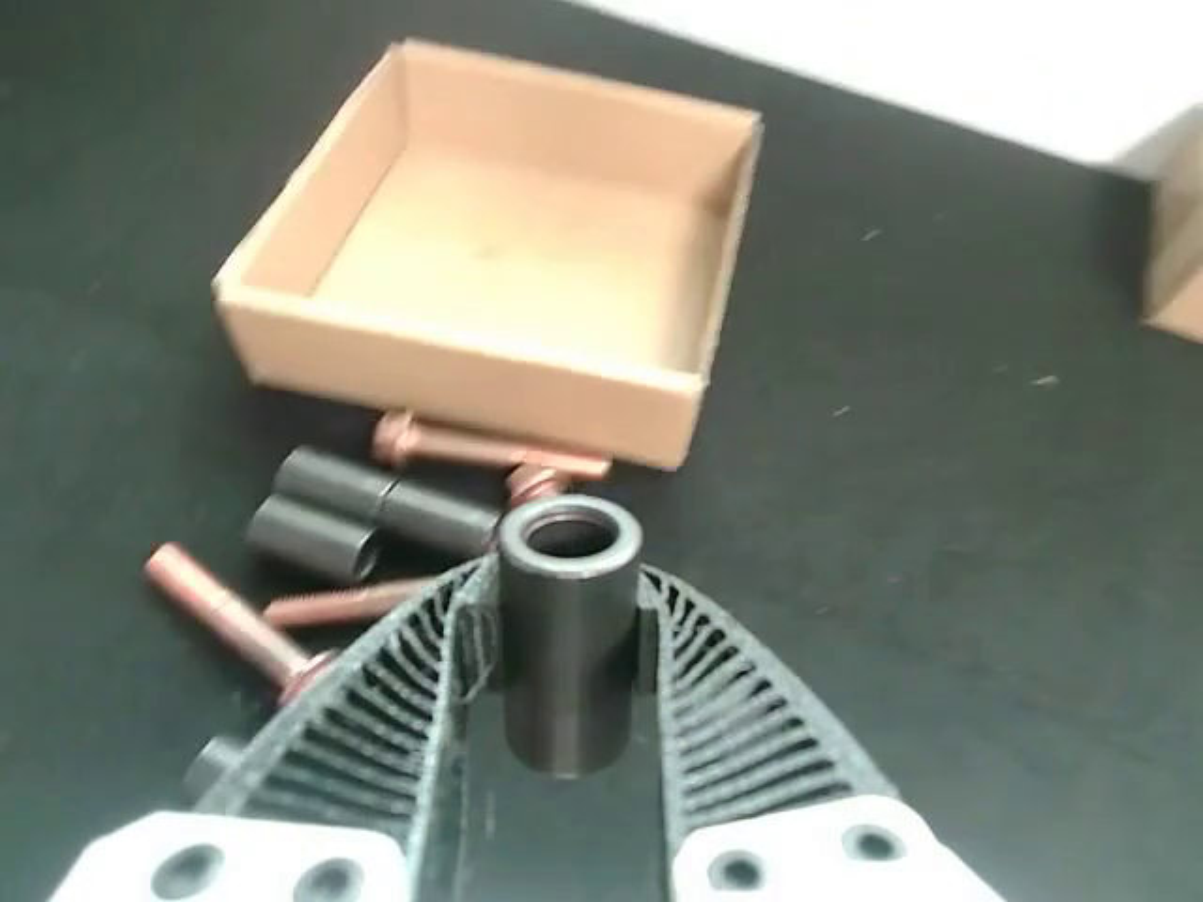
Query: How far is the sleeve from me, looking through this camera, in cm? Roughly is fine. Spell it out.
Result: twelve centimetres
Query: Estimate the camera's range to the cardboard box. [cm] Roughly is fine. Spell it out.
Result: twenty-seven centimetres
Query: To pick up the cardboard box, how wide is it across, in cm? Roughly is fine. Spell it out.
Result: sixteen centimetres
